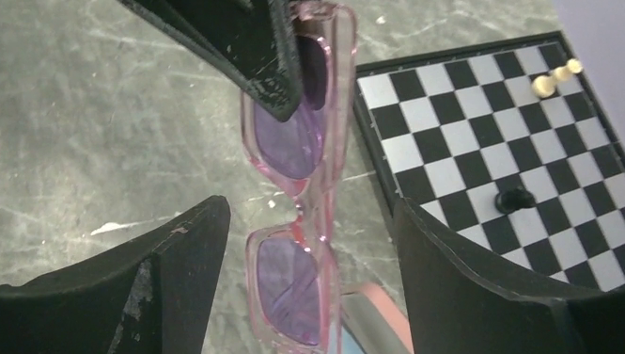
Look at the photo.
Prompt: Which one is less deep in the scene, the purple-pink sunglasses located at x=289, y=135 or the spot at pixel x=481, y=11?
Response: purple-pink sunglasses located at x=289, y=135

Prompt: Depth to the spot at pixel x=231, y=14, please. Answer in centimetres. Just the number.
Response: 13.3

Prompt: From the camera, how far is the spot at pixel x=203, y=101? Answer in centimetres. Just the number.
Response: 40.3

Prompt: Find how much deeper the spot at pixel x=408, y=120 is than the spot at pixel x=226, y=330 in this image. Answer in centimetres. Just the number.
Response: 7.0

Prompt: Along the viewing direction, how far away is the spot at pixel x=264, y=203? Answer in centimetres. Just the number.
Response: 38.8

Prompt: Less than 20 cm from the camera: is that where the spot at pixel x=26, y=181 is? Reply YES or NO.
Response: NO

